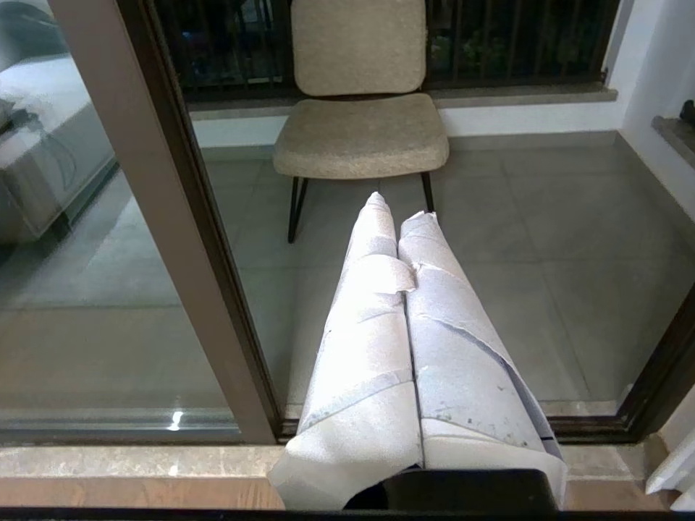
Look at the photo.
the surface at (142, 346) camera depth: 1.026 m
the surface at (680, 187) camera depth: 1.792 m
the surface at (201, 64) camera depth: 2.229 m
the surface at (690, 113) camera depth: 1.765 m
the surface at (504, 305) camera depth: 1.580 m
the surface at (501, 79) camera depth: 2.152 m
